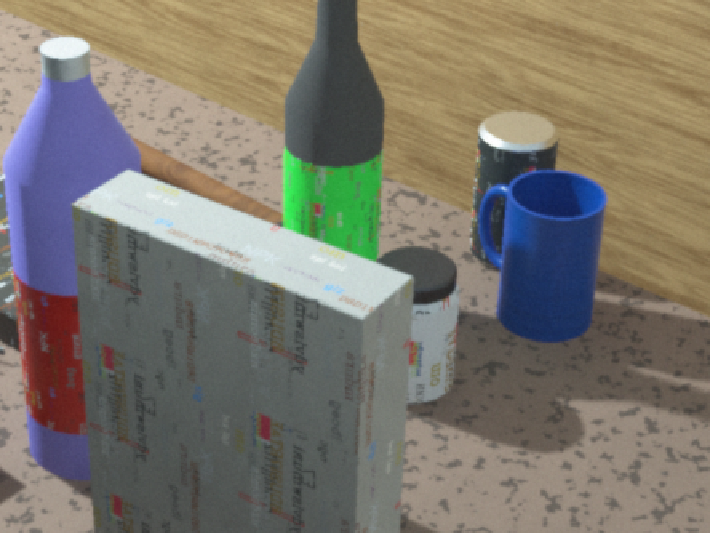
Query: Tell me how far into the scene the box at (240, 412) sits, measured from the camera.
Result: 93.7 cm
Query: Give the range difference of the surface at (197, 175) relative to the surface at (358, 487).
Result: 57.0 cm
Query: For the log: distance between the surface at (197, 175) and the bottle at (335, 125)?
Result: 28.5 cm
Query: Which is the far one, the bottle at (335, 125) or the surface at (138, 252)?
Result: The bottle at (335, 125)
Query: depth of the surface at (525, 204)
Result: 133.5 cm
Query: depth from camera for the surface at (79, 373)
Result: 111.8 cm
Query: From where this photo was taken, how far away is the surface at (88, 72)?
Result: 104.2 cm
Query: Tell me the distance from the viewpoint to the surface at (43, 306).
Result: 109.3 cm
